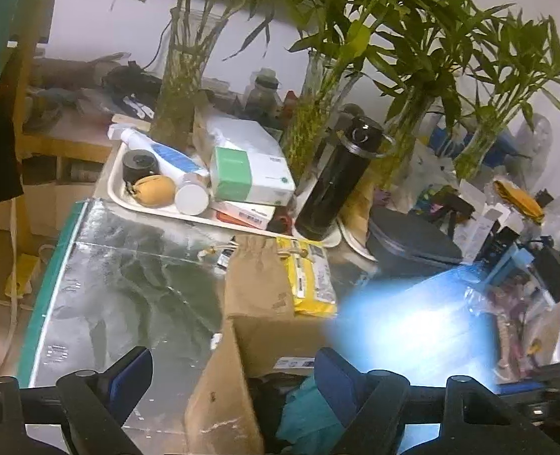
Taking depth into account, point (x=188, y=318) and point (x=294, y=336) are 19.2cm apart.
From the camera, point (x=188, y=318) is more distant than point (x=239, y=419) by 22.9cm.
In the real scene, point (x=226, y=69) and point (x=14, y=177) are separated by 75.2cm, point to point.
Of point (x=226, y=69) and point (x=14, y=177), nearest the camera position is point (x=14, y=177).
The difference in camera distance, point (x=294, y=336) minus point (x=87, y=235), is -17.5cm.
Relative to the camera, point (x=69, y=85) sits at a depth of 92.3cm.
